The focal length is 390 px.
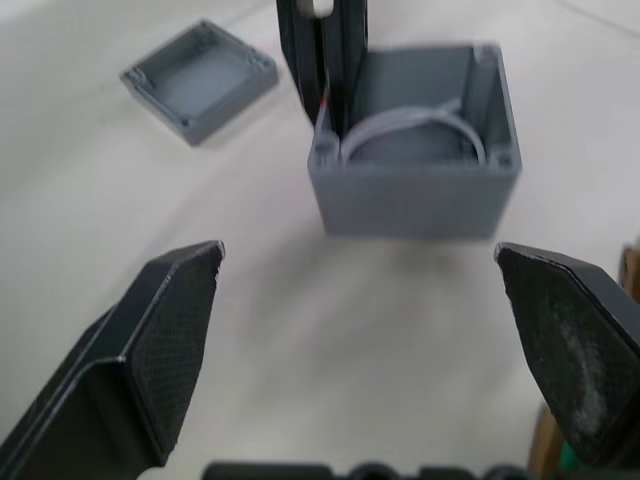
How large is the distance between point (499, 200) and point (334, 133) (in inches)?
2.72

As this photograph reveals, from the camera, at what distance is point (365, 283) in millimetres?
168

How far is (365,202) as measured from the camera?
13.7 centimetres

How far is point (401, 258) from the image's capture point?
0.549ft

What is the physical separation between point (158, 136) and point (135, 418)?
0.22m

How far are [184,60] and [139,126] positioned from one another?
63 mm

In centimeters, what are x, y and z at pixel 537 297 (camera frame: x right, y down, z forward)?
(4.6, 1.3, 8.4)

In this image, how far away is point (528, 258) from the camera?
0.09 metres

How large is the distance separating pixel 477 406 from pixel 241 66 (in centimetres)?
24.3

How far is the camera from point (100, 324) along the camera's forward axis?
0.206 ft

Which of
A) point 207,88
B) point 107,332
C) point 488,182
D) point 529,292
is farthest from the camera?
point 207,88

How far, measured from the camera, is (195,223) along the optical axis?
0.21m

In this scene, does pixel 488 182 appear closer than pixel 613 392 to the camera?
No

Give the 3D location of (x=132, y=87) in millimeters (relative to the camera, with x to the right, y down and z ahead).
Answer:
(-128, -102, 261)

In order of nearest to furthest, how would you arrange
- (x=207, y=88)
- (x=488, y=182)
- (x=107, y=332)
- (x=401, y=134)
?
1. (x=107, y=332)
2. (x=488, y=182)
3. (x=401, y=134)
4. (x=207, y=88)

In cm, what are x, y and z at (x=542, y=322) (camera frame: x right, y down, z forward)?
(4.6, 1.8, 8.2)

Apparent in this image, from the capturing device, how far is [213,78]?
0.870 ft

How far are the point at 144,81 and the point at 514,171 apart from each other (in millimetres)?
247

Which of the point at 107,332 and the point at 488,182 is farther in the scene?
the point at 488,182

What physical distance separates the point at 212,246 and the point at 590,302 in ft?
0.26

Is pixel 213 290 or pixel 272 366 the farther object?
pixel 272 366

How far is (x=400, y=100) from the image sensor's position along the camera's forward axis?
0.17 meters

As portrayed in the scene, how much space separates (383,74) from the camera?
6.32 inches
